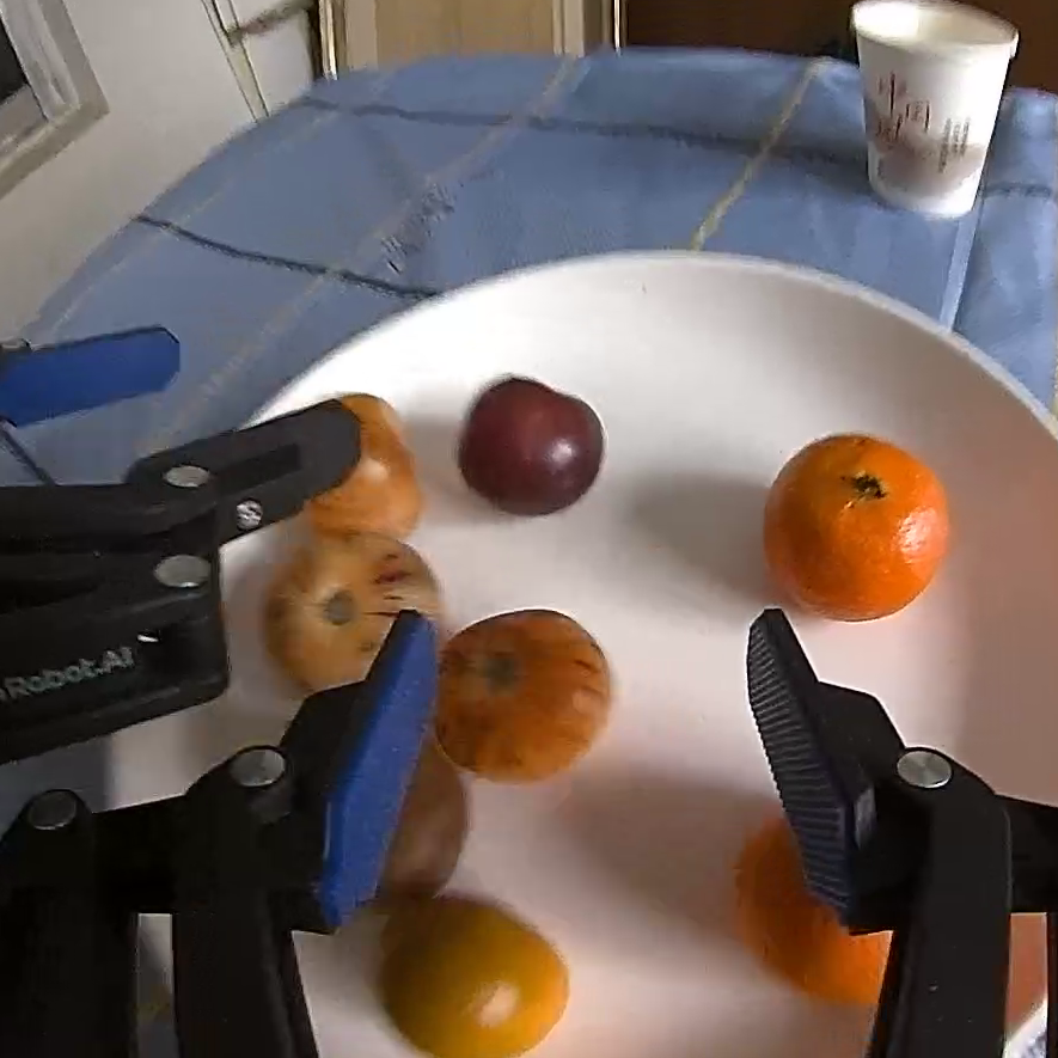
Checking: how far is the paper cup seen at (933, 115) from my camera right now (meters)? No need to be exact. 0.26 meters
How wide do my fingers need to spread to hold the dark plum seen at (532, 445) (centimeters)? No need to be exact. 4 centimeters
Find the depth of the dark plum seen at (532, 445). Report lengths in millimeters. 189 millimeters
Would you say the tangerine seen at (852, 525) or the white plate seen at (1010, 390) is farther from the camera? the white plate
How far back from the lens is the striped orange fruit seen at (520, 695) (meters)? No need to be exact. 0.13 meters
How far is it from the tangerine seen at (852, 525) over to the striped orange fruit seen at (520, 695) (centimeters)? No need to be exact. 8 centimeters
